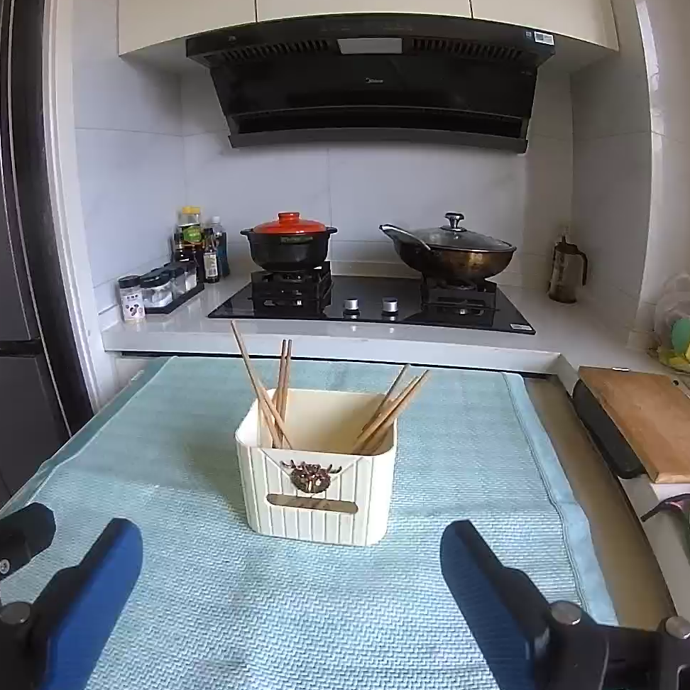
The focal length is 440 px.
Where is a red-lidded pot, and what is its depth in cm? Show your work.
Position in the image: (286, 244)
Edges: (248, 241), (328, 241)
Size in the image = 328 - 248 = 80 px
True size ≈ 20.5 cm
Distance = focal length × true size / size in the image = 440 × 20.5 / 80 = 112.8 cm
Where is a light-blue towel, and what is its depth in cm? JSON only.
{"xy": [274, 683], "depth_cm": 31.9}
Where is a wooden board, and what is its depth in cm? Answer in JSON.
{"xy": [637, 411], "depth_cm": 50.8}
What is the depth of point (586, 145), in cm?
88.3
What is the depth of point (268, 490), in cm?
45.1
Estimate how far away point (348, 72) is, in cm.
90.7
